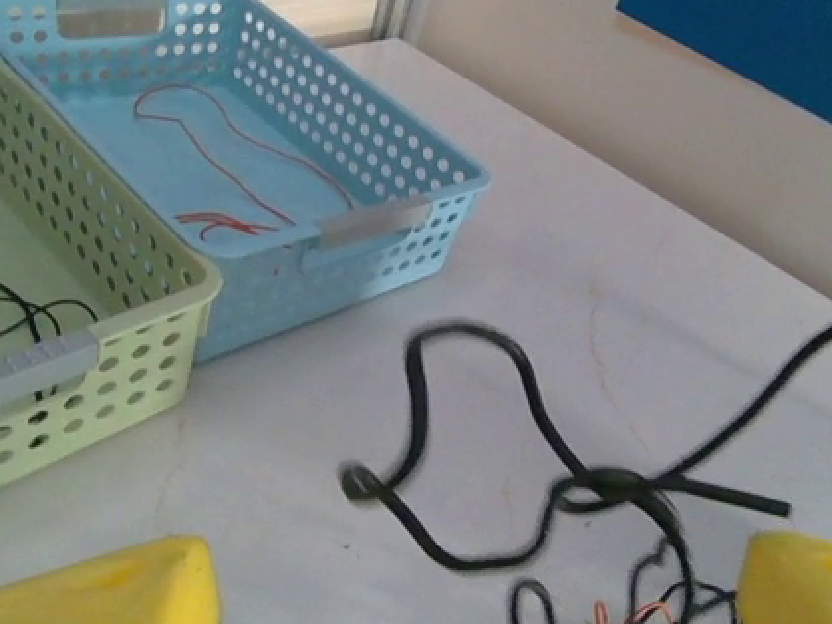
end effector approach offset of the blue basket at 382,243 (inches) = 13.5
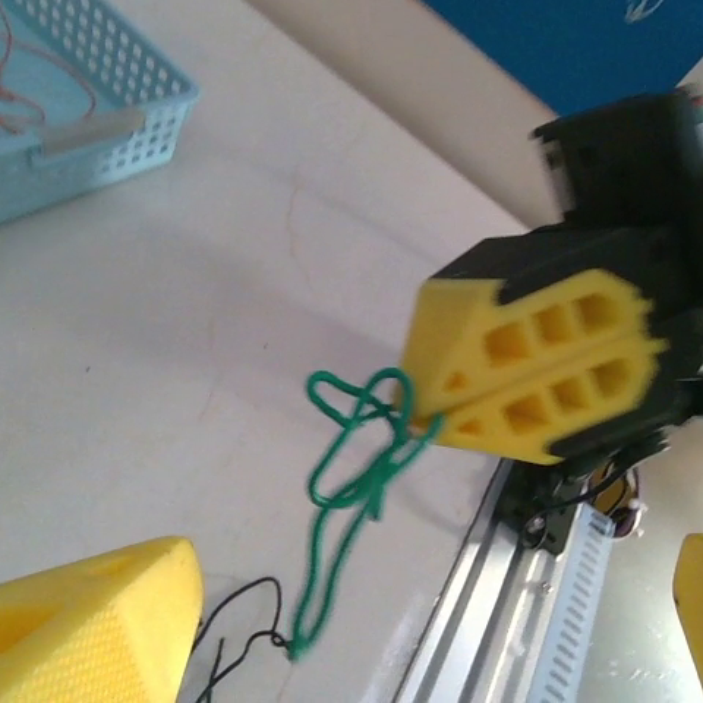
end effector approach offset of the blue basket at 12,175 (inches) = 12.6
